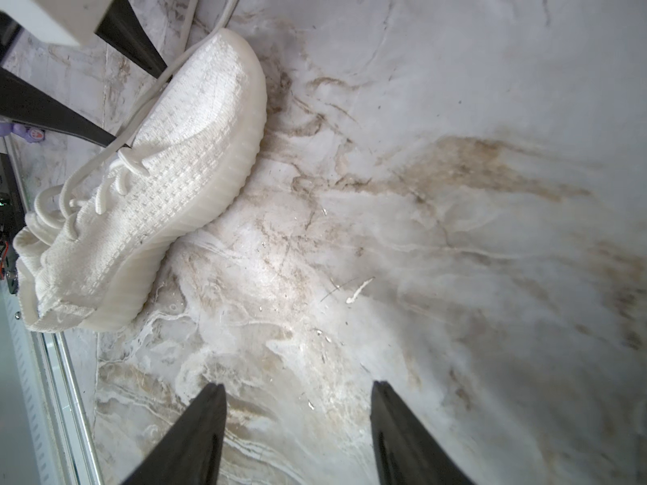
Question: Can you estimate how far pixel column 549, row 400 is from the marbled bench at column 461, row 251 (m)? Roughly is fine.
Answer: Close to 0.06 m.

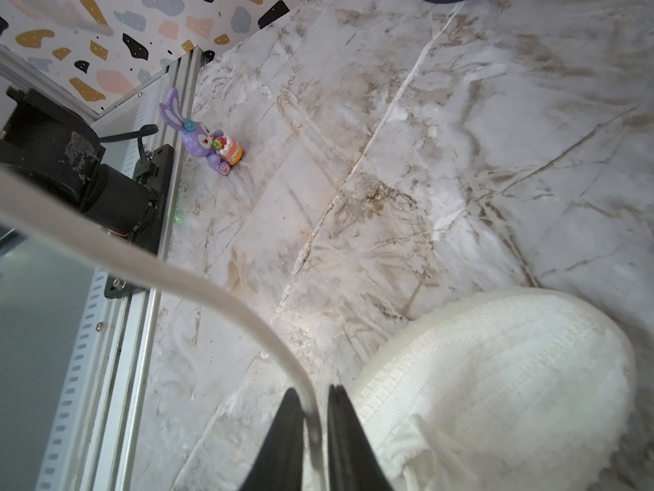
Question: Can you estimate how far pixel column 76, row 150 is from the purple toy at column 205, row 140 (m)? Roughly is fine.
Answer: Close to 0.12 m.

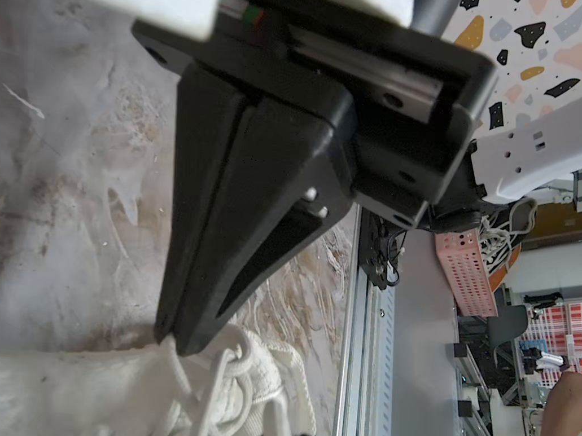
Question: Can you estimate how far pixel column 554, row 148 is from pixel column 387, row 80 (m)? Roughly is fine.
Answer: Close to 0.35 m.

